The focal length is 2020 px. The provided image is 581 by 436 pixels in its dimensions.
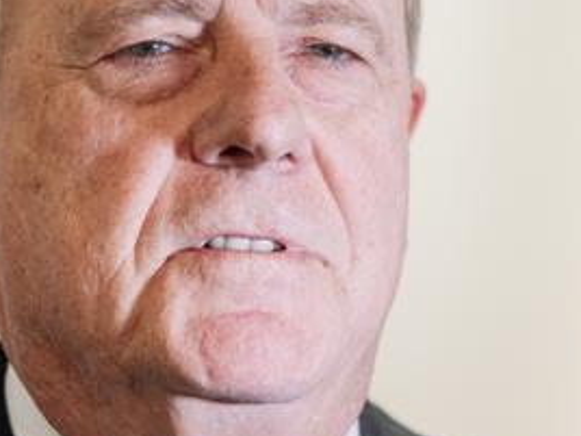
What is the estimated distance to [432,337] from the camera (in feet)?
21.7

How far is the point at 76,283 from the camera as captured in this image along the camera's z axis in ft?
4.64

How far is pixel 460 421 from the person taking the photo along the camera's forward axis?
6.40m

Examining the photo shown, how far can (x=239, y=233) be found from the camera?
1.38 meters

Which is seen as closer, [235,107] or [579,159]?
[235,107]

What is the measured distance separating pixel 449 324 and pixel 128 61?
5.16 meters

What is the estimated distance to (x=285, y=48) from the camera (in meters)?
1.44

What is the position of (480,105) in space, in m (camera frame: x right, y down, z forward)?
(0.59, -0.35, 6.29)

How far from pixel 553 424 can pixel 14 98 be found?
4.32 metres

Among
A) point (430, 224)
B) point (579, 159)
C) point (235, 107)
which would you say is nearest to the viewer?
point (235, 107)

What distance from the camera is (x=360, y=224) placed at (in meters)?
1.44

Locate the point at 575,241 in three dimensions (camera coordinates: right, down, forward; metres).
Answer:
(0.78, 0.07, 5.56)

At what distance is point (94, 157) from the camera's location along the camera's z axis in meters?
1.42

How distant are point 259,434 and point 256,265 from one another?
0.40 feet

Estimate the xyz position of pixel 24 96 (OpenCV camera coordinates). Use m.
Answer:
(-0.20, -0.09, 1.48)

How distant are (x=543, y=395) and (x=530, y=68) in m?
0.95

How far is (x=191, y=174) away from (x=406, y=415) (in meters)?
5.46

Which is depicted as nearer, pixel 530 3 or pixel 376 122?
pixel 376 122

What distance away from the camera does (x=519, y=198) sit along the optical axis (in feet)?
19.7

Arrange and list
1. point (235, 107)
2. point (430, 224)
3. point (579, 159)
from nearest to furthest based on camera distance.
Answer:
point (235, 107) < point (579, 159) < point (430, 224)

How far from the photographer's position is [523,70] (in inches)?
233

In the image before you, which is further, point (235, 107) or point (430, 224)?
point (430, 224)

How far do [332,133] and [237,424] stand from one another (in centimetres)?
22
